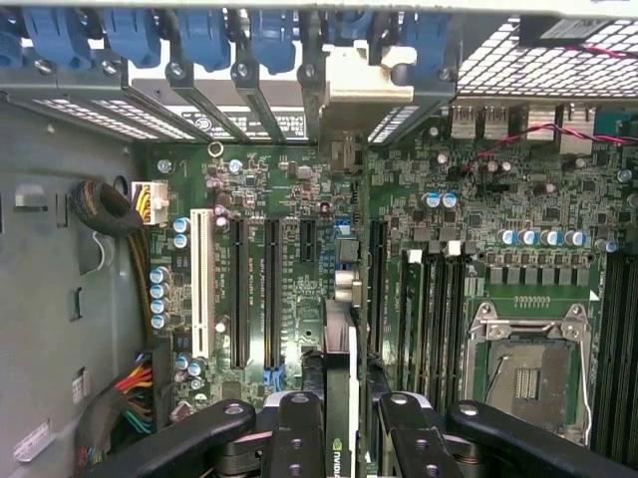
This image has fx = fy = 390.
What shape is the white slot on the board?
It is a long, narrow rectangle.

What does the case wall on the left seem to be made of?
Grey metal

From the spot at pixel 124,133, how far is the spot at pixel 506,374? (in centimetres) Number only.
25.7

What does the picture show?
A black robotic gripper holds an NVIDIA-branded card upright over a green motherboard inside an open computer case, with blue clips along the top and bundled cables on the left.

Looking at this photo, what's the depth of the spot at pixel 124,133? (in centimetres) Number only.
19.9

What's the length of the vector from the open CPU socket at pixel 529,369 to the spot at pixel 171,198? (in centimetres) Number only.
24.0

